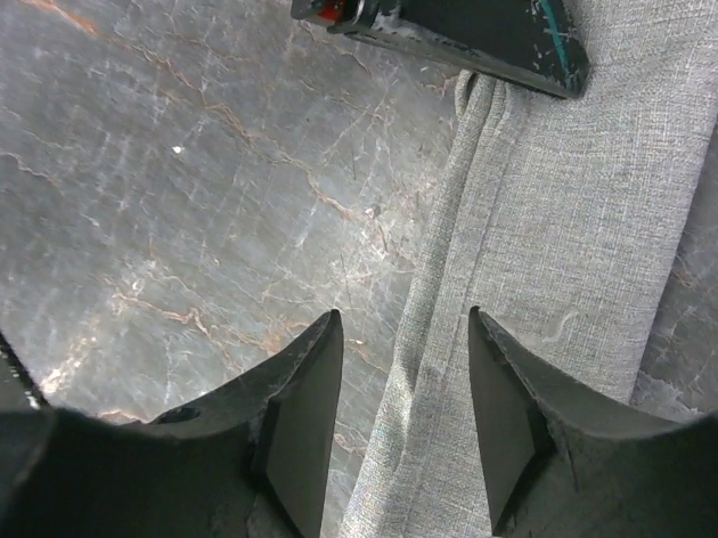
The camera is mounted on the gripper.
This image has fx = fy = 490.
<question>For this image, determine the depth of the cloth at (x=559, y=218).</question>
<answer>Approx. 17.6cm.</answer>
<question>Which way to the cloth from the tool tip, left or right?</question>
<answer>Right.</answer>
